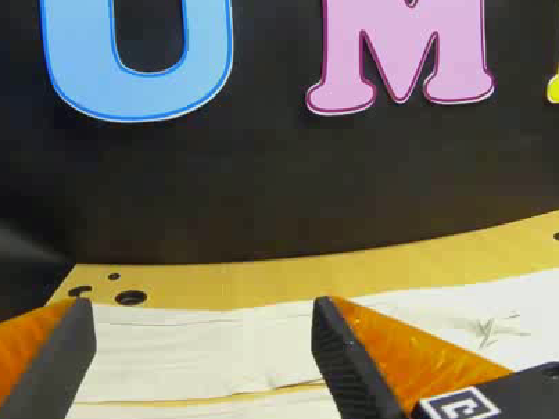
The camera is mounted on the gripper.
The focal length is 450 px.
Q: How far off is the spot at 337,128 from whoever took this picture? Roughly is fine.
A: From where the picture was taken, the spot at 337,128 is about 68 centimeters away.
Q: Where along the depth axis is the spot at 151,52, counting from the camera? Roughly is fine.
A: The z-distance from the camera to the spot at 151,52 is 57 centimeters.
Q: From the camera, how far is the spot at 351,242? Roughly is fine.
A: The spot at 351,242 sits 80 centimeters from the camera.
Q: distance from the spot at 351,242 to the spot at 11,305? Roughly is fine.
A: The direct distance between the spot at 351,242 and the spot at 11,305 works out to 67 centimeters.
